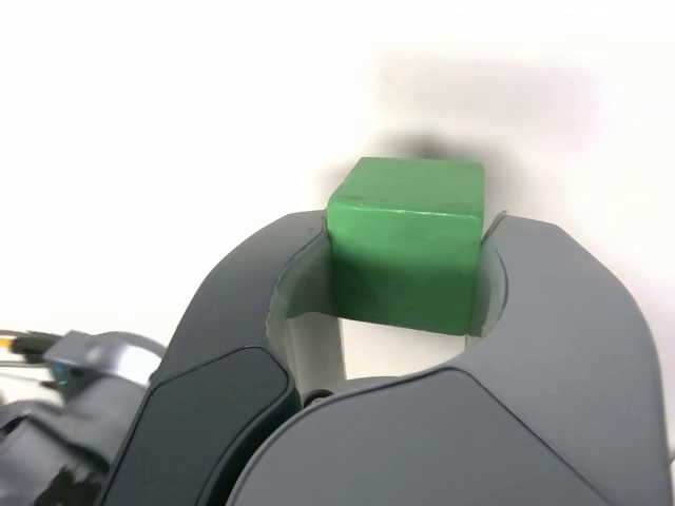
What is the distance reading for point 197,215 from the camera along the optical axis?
0.828ft

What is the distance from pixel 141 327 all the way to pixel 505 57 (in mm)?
297

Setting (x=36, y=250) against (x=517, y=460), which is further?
(x=36, y=250)

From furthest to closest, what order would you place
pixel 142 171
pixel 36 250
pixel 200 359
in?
pixel 36 250 → pixel 142 171 → pixel 200 359

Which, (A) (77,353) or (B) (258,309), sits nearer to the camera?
(B) (258,309)

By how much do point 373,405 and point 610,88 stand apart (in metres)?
0.192

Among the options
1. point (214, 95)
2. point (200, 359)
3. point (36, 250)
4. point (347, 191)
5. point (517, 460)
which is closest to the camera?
point (517, 460)

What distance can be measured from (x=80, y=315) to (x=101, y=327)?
0.018 metres

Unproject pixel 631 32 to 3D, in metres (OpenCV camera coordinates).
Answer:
(0.122, -0.091, 0.168)

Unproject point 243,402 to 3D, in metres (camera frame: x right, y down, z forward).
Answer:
(-0.015, 0.024, 0.066)

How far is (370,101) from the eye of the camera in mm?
201

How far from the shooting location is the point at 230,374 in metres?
0.070

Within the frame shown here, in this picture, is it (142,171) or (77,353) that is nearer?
(142,171)

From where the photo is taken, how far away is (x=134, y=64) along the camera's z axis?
8.34 inches

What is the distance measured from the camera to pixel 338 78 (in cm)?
19.8

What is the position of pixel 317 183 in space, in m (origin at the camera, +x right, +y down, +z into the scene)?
(-0.009, -0.038, 0.228)

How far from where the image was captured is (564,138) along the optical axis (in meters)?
0.193

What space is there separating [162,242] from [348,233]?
0.658 feet

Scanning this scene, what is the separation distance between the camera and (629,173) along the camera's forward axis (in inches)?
7.71

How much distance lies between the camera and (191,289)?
285 mm

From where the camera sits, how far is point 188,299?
29.0 cm

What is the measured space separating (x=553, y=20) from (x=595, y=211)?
0.094 m

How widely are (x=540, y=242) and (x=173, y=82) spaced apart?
19.9 cm
